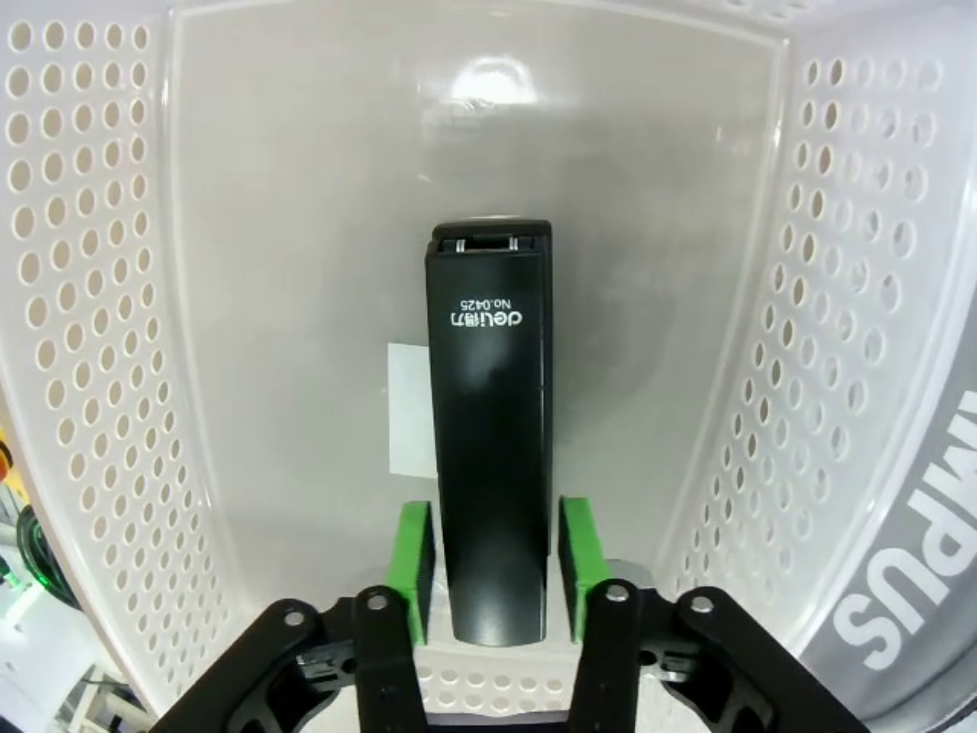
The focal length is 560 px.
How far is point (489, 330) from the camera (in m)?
0.125
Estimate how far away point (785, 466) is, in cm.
13.3
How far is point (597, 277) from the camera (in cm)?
15.7
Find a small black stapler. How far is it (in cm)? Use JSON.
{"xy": [489, 443], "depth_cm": 12.7}
